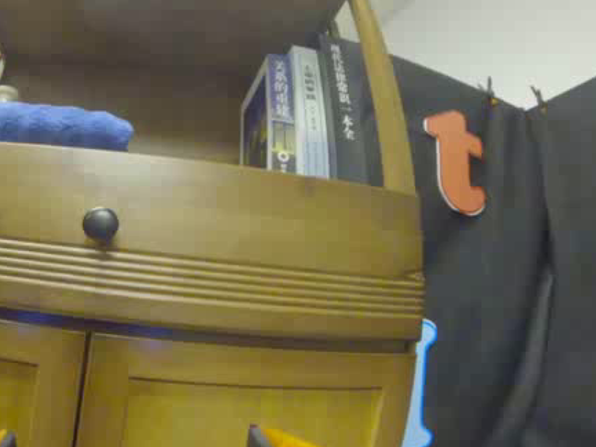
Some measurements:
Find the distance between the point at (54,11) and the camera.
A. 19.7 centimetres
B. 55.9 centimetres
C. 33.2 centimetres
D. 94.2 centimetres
B

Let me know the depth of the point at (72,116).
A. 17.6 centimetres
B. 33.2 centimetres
B

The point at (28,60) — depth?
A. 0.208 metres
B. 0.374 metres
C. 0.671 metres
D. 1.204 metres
C

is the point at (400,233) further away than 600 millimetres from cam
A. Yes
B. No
B

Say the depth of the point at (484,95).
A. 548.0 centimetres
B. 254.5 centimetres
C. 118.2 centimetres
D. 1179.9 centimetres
C

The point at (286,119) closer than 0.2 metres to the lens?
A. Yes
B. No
B

